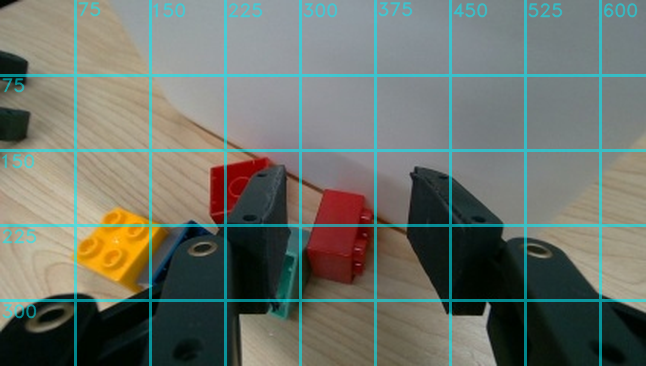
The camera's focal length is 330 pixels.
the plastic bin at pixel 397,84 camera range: 10 cm
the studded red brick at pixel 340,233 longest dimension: 4 cm
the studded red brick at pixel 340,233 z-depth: 14 cm
